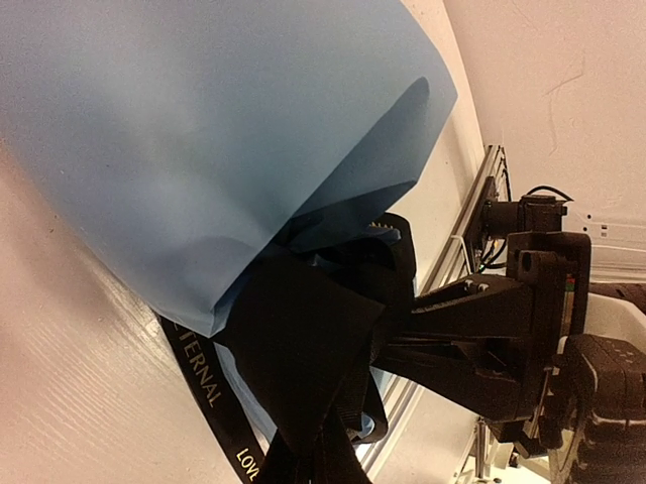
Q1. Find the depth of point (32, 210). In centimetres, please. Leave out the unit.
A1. 11.1

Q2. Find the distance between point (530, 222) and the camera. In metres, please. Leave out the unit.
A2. 0.443

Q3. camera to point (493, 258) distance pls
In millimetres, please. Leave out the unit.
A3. 523

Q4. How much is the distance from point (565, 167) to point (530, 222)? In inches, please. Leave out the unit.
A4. 8.9

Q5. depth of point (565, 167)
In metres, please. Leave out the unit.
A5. 0.540

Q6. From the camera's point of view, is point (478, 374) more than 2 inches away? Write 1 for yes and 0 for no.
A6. 1

